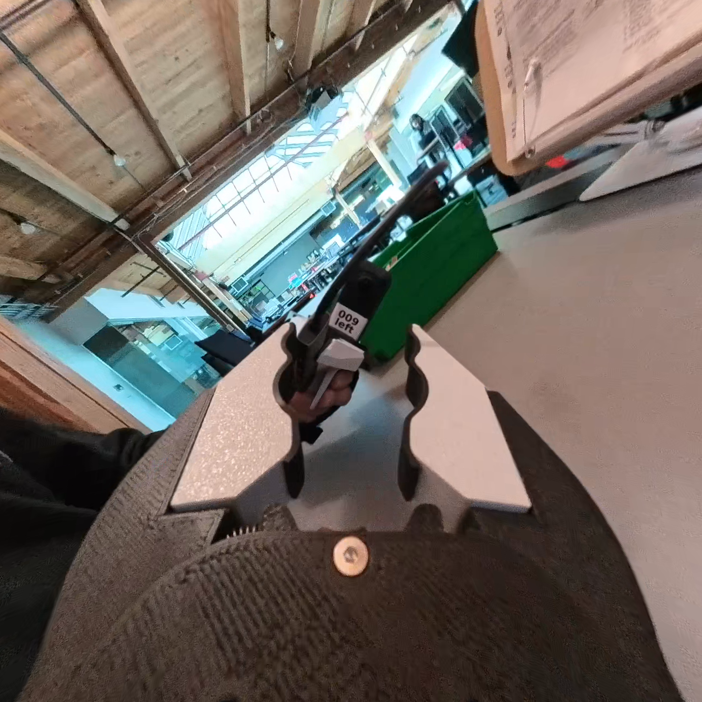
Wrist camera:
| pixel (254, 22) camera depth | 3.49m |
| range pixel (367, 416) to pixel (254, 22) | 5.19m |
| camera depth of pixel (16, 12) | 1.70m |
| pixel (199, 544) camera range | 0.05m |
